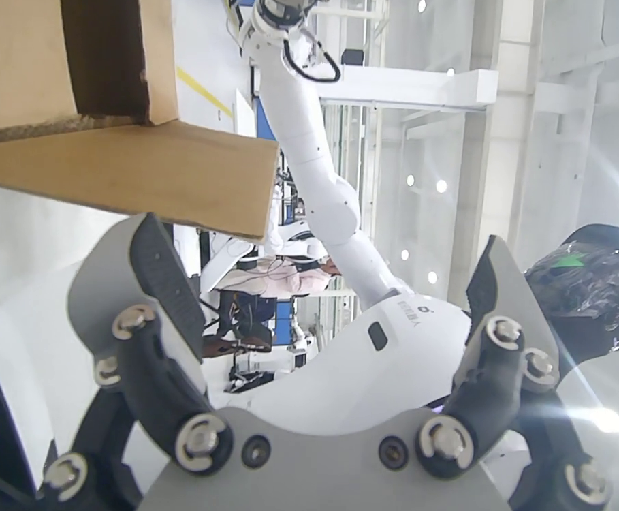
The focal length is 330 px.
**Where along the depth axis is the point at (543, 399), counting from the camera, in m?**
about 0.077 m

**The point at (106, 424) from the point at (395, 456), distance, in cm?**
about 6.5 cm

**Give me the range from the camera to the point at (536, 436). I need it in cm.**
about 7.4 cm

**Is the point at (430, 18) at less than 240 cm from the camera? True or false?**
false

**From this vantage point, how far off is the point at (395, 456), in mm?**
about 63 mm

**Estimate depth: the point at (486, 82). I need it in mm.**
about 4362 mm

